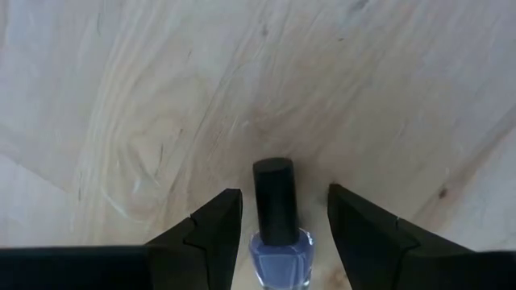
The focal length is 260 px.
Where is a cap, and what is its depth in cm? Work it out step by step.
Pixel: (272, 169)
Edge pixels: (272, 158), (280, 245)
Size in pixels = sqrt((280 - 272)^2 + (245 - 158)^2) = 87 px
Physical size: about 3.6 cm
Distance from the camera = focal length * physical size / size in pixels = 260 * 3.6 / 87 = 10.8 cm
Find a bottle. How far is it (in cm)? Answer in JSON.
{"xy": [282, 242], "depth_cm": 10.7}
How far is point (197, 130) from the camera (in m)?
0.109
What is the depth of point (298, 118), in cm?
9.9
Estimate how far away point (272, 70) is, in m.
0.095
